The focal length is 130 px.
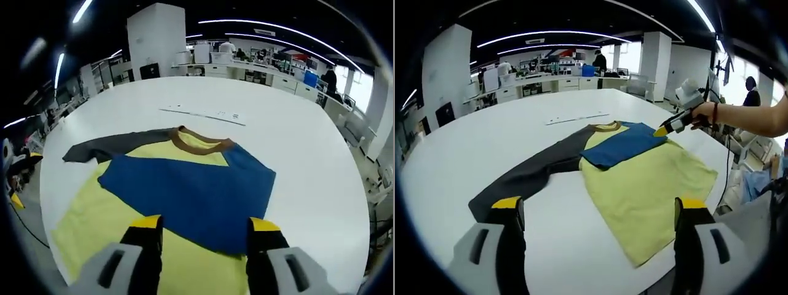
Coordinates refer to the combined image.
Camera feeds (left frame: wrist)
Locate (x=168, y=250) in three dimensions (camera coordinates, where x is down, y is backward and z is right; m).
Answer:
(0.119, -0.131, -0.044)

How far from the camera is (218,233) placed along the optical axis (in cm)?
14.3

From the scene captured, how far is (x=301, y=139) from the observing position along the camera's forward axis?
276 mm

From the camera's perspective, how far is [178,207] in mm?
170

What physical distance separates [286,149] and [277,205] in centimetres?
14.5

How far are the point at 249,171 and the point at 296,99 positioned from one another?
61.0 centimetres

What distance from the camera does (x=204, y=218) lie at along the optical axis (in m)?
0.157

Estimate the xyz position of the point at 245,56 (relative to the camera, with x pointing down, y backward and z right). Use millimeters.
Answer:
(-4012, -3803, 1705)

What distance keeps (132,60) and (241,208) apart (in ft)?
11.163

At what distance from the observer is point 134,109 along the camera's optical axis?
1.477 feet

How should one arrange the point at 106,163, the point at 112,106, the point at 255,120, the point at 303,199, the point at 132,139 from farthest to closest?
1. the point at 112,106
2. the point at 255,120
3. the point at 132,139
4. the point at 106,163
5. the point at 303,199

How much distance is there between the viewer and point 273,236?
0.233ft

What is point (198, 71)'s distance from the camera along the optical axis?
2.680 metres

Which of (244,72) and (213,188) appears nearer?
(213,188)

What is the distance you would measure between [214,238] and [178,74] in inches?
117.89

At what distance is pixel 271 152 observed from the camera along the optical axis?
24.7cm

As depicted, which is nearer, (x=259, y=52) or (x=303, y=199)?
(x=303, y=199)
